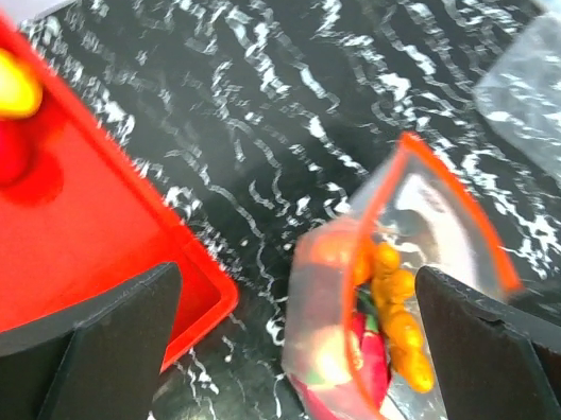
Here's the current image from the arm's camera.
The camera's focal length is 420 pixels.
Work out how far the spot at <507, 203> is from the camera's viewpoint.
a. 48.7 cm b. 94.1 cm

a.

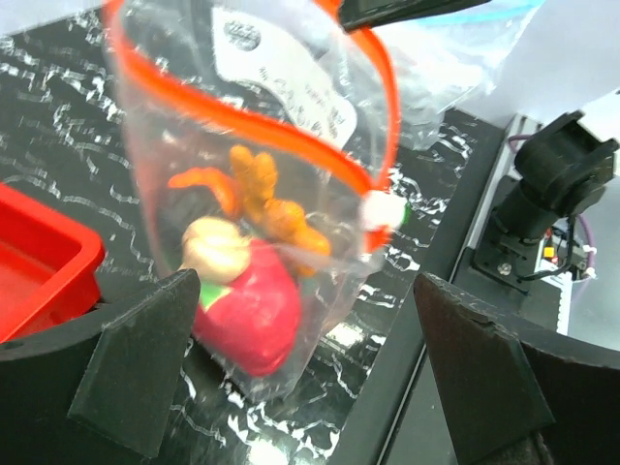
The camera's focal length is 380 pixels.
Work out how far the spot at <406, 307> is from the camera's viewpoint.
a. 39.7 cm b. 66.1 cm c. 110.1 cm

a.

